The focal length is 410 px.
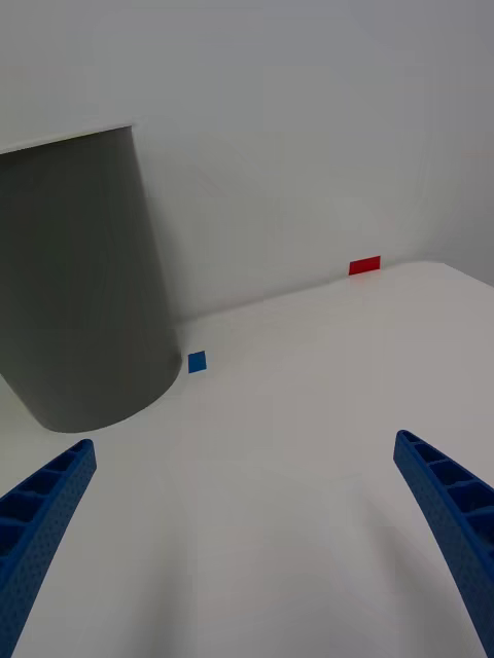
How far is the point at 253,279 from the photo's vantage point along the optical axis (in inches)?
20.10

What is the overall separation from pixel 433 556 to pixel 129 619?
0.163m

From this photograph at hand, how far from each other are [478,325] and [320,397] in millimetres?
176

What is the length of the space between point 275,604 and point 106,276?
0.237 meters

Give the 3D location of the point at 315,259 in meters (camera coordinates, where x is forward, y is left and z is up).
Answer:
(0.516, -0.089, 0.090)

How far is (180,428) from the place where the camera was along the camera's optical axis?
33.8cm

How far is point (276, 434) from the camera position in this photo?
31.0 cm

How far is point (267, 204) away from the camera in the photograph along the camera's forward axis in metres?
0.469

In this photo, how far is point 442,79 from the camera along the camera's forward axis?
441mm

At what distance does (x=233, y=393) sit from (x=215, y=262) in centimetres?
18.7

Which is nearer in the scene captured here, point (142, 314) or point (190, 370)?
point (142, 314)

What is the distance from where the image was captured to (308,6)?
1.262 ft

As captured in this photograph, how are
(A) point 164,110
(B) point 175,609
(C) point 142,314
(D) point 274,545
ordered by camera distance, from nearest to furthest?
(B) point 175,609, (D) point 274,545, (C) point 142,314, (A) point 164,110

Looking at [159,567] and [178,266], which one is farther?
[178,266]

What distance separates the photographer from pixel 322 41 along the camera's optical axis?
1.315 ft

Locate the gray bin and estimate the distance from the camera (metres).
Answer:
(82, 287), 0.294 metres

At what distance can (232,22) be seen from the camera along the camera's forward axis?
0.377m

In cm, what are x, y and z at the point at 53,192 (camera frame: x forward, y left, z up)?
(25.4, 12.2, 8.7)
